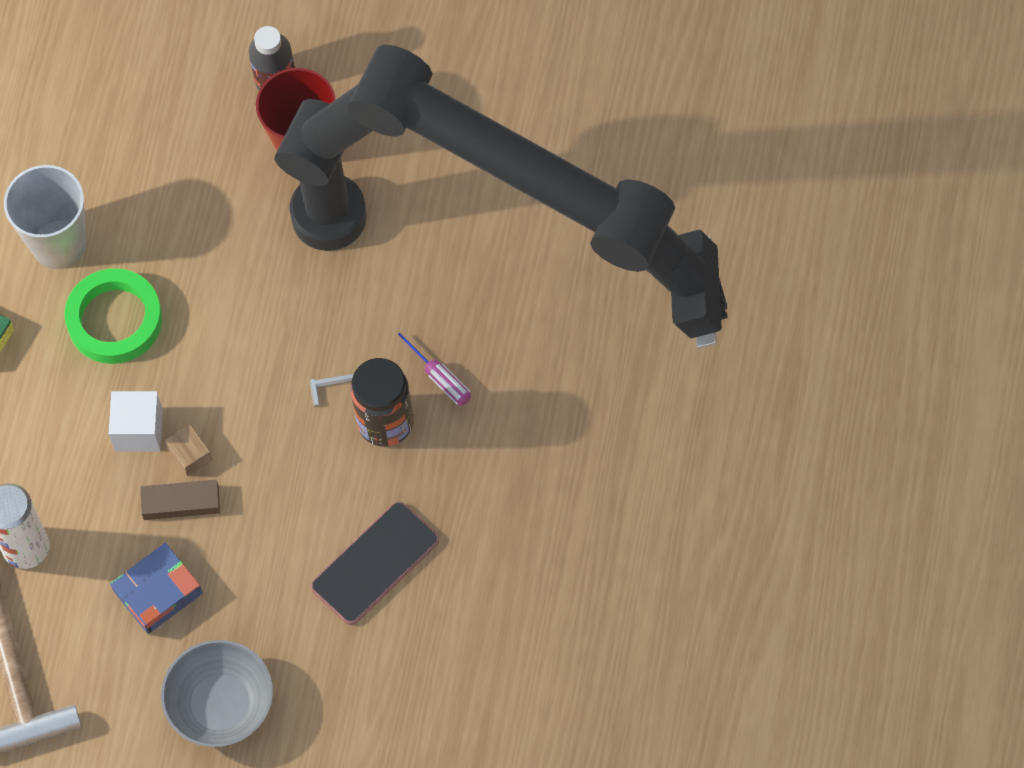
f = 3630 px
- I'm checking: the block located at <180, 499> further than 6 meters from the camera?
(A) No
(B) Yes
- A
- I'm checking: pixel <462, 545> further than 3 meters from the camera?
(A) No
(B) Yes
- B
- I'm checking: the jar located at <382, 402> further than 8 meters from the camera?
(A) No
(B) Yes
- A
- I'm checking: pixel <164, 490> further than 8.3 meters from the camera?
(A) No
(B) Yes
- A
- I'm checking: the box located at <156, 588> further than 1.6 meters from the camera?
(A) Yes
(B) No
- A
